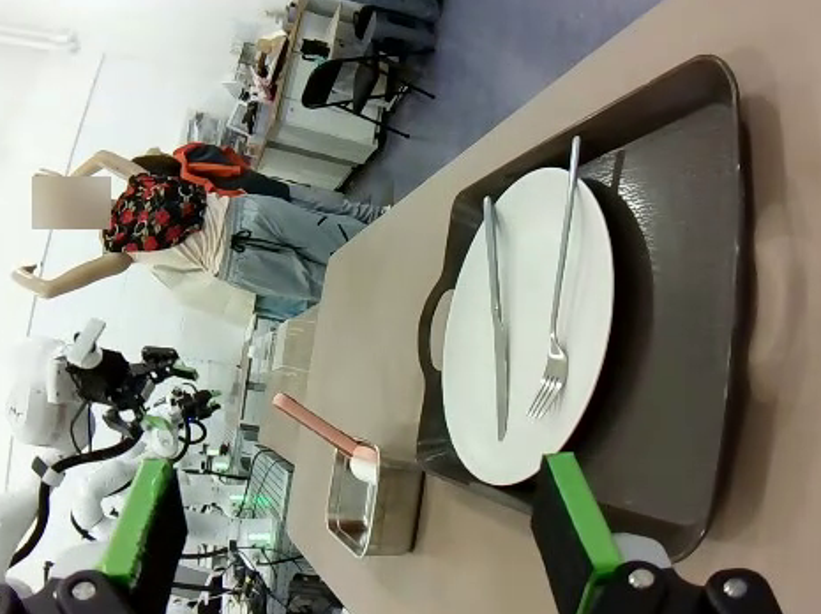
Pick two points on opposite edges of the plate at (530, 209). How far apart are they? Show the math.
Real size: about 25.2 cm
Edges: (502, 484), (555, 169)
Size in the image = sqrt((555 - 502)^2 + (484 - 169)^2) = 319 px
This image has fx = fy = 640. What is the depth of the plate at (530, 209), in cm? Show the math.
Distance = focal length * real size / size in the image = 640 * 25.2 / 319 = 50.6 cm
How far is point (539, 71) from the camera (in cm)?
218.2
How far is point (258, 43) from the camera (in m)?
3.579
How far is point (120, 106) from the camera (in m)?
4.076
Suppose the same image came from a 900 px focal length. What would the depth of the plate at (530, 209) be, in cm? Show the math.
Distance = focal length * real size / size in the image = 900 * 25.2 / 319 = 71.1 cm
